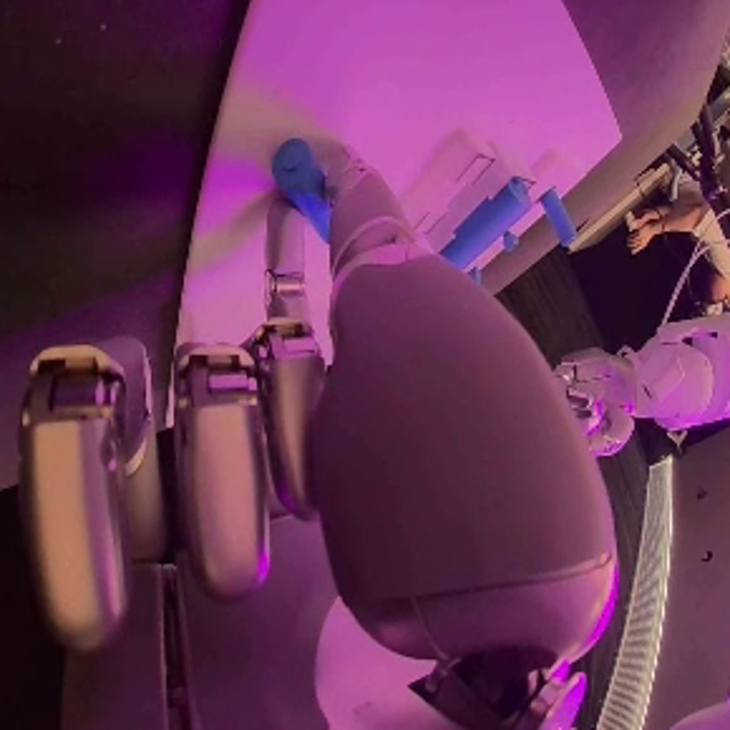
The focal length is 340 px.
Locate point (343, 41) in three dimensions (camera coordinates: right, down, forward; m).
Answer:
(-0.005, -0.071, 0.075)

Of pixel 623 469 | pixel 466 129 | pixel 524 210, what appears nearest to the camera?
pixel 466 129

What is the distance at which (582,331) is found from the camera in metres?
2.26

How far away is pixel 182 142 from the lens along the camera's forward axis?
3.20 inches

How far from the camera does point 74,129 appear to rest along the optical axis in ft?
0.19

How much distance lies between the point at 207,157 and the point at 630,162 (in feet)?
1.95

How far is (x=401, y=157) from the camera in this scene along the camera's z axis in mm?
136

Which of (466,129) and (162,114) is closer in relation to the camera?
(162,114)

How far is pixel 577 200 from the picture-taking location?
0.40 metres

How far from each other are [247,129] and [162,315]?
102 mm

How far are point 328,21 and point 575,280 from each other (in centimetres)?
295.1

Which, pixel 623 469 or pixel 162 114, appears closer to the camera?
pixel 162 114

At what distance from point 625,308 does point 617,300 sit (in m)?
0.09

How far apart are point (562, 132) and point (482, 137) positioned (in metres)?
0.10

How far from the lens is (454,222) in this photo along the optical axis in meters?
0.19

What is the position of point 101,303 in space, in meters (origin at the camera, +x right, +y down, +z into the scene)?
(-0.113, -0.018, 0.117)

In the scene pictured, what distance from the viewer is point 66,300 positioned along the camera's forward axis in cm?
10.3

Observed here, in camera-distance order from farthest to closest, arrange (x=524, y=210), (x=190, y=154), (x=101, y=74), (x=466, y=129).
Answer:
1. (x=524, y=210)
2. (x=466, y=129)
3. (x=190, y=154)
4. (x=101, y=74)

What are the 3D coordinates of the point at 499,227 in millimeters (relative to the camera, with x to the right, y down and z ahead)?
(81, -63, 184)

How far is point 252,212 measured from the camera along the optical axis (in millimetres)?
119

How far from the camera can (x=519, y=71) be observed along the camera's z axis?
0.12m

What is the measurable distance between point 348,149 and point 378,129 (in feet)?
0.04
